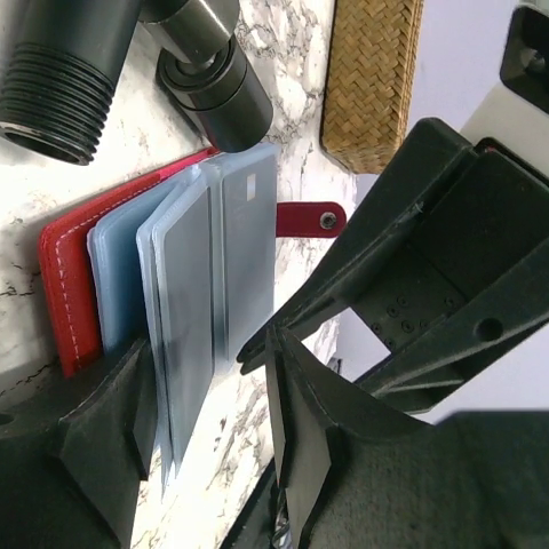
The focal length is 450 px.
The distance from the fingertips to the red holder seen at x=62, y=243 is 2.5 inches.
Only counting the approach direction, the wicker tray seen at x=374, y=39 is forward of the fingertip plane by 11.6 inches.
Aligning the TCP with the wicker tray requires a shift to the right.
